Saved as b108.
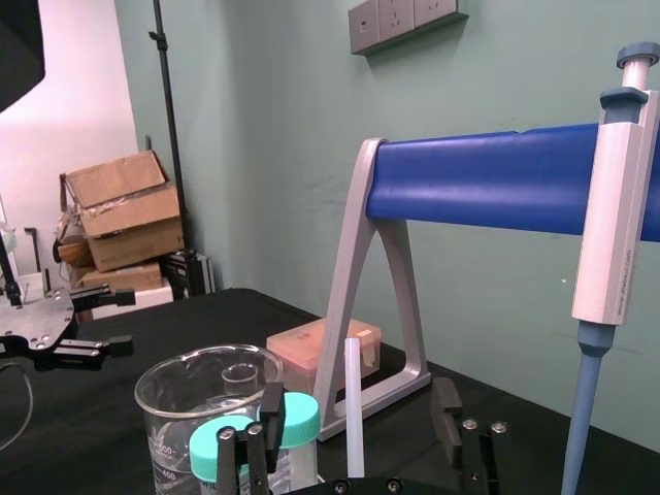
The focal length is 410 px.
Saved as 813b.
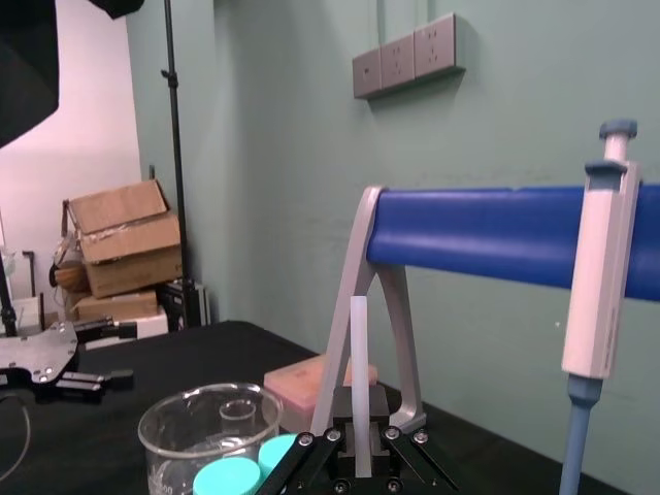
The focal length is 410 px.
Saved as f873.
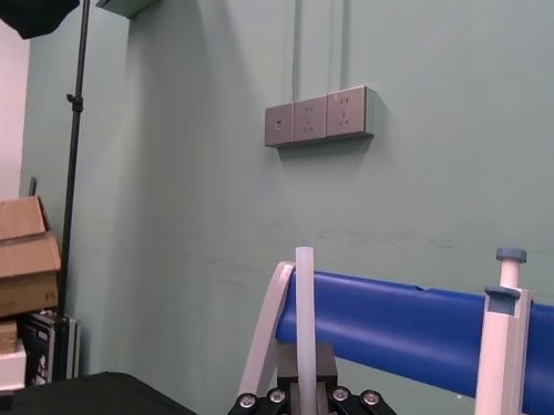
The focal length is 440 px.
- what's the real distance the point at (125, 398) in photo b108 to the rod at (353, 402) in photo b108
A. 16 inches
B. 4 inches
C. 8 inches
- A.
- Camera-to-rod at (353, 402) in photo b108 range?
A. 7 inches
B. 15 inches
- A.
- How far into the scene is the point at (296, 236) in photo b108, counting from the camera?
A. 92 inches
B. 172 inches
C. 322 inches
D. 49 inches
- D.
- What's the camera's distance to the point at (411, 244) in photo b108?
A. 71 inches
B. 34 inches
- B.
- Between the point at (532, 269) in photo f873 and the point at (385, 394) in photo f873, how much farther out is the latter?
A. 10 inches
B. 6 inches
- B.
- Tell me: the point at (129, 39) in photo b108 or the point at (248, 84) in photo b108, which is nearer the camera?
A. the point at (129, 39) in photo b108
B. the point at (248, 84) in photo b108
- B.
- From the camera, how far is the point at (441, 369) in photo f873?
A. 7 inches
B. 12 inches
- B.
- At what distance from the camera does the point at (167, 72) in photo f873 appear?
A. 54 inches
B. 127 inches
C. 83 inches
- A.
